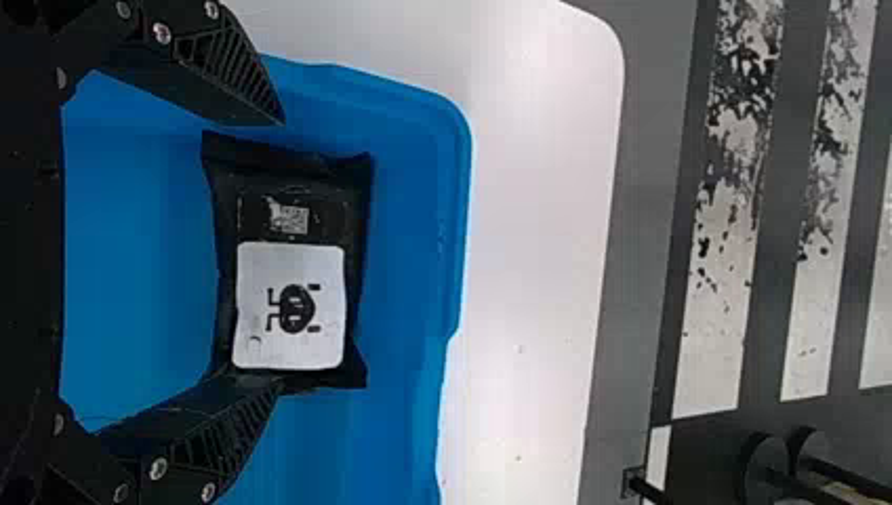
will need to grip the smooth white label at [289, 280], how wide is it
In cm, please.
Close to 5.3 centimetres.
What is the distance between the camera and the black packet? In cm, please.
The depth is 23.0 centimetres.
